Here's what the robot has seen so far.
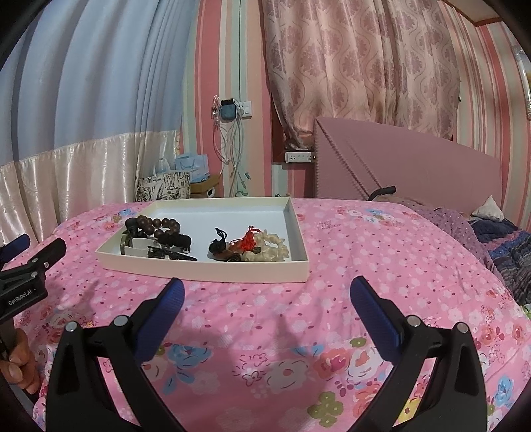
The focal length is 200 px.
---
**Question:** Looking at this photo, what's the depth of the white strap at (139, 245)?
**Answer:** ~29 centimeters

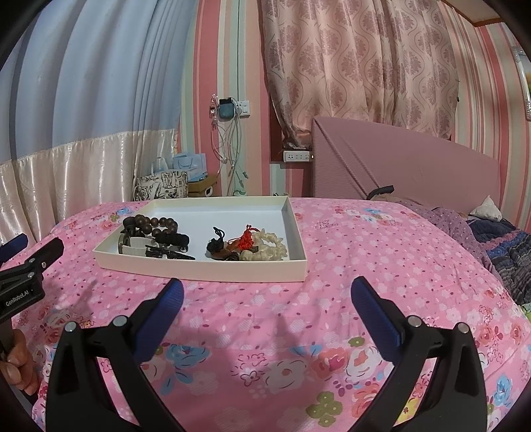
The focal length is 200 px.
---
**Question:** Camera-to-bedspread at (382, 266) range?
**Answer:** ~26 centimeters

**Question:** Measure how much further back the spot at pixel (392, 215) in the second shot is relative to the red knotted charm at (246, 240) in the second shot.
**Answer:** ~14 centimeters

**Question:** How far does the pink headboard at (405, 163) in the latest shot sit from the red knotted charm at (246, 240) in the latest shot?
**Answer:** ~116 centimeters

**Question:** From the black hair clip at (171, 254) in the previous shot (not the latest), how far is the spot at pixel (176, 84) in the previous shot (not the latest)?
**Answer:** ~113 centimeters

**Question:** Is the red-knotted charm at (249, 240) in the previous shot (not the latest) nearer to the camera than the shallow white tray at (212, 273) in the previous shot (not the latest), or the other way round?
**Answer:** the shallow white tray

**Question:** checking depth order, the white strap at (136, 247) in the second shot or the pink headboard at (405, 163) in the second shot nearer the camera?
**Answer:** the white strap

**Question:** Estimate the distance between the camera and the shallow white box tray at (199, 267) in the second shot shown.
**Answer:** ~24 centimeters

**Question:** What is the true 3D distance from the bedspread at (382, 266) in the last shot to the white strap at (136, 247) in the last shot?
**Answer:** ~36 centimeters

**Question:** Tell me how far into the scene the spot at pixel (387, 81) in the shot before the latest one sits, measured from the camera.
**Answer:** ~84 centimeters

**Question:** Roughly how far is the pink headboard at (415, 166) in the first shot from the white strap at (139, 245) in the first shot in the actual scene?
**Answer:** ~135 centimeters

